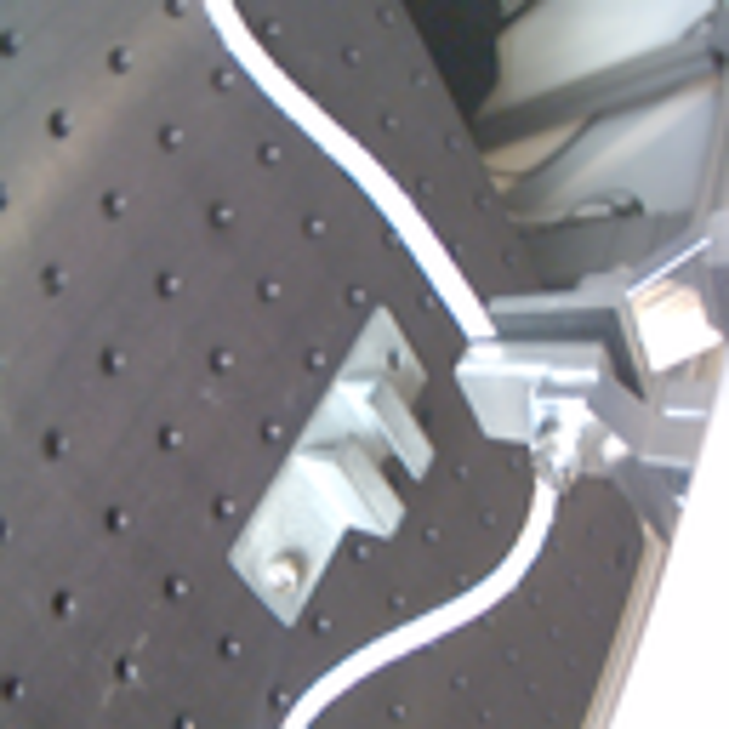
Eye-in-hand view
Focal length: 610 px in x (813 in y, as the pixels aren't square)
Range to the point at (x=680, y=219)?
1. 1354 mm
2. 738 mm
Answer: 2
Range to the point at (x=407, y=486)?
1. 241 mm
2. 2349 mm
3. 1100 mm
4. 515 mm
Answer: 1
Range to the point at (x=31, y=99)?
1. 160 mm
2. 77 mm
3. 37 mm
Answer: 1
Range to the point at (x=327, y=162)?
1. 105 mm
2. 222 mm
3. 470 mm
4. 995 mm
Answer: 2
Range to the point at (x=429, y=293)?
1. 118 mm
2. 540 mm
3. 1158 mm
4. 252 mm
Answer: 4
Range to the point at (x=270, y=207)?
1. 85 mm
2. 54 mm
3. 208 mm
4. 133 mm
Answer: 3
